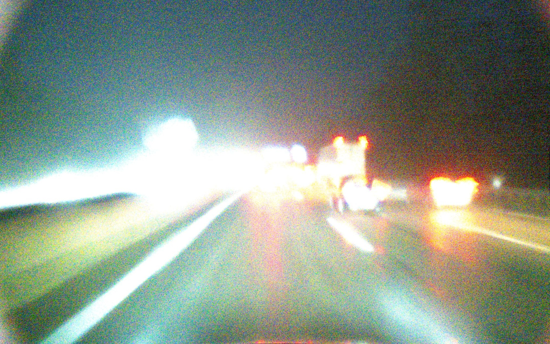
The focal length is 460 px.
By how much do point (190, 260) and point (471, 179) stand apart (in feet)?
45.7

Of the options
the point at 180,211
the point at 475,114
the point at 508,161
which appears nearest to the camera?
the point at 180,211

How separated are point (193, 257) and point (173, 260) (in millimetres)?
368

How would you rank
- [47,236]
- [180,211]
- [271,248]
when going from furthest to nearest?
[180,211], [271,248], [47,236]

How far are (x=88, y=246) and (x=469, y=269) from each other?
620 cm

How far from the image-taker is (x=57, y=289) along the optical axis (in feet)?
19.5

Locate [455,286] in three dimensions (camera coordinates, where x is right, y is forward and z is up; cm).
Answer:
(240, 630, -152)

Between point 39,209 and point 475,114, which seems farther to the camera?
point 475,114

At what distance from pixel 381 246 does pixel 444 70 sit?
155ft

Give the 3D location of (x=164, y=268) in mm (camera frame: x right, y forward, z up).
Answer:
(-1868, 7495, -1528)

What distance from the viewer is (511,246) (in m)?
9.93

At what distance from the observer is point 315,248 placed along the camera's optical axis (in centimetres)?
915

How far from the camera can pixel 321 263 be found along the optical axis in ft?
25.7

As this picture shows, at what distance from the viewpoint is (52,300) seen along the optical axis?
18.3 ft

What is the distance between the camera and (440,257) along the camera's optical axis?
8.62 meters

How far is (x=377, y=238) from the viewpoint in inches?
425

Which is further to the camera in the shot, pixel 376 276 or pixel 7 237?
pixel 376 276

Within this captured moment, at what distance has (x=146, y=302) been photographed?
5.50m

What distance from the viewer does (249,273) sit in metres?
6.99

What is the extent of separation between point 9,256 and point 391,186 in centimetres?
1265

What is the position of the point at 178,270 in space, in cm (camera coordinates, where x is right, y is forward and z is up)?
(-160, 727, -151)

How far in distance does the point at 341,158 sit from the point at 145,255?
33.7m
